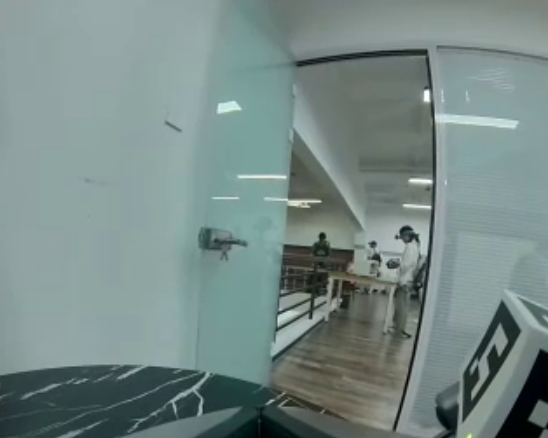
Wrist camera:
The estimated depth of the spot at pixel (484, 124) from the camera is 1.35 m.
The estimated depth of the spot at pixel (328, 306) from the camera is 3.65 m.
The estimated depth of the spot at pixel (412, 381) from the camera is 1.27 m.
